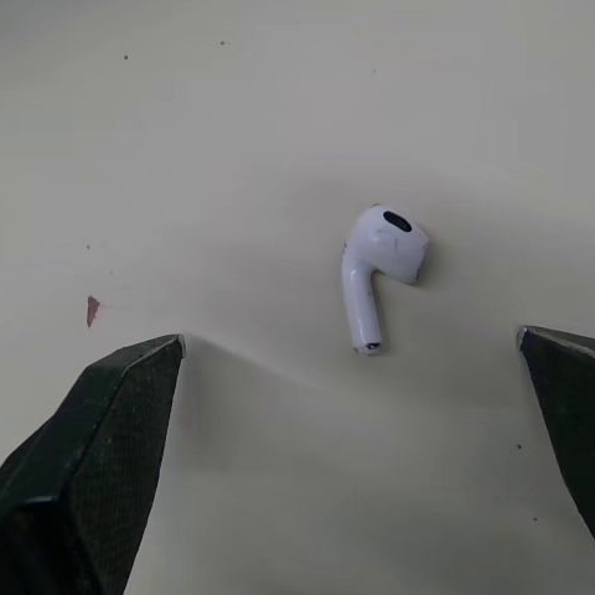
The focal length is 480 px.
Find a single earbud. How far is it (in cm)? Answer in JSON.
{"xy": [383, 255], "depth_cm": 10.1}
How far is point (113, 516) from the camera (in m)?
0.067
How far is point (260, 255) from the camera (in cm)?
11.1
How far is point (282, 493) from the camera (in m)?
0.099
